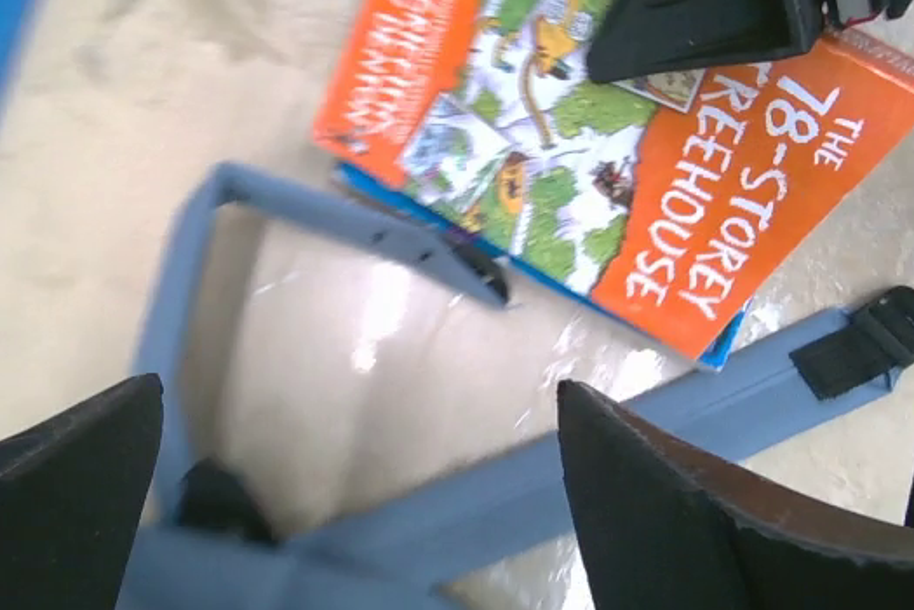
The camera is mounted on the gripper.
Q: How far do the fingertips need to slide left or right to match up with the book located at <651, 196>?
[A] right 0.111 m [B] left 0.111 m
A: [A]
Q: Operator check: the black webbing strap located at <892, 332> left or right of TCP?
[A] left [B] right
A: [B]
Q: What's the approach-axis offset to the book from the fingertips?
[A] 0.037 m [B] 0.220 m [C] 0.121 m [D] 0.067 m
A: [C]
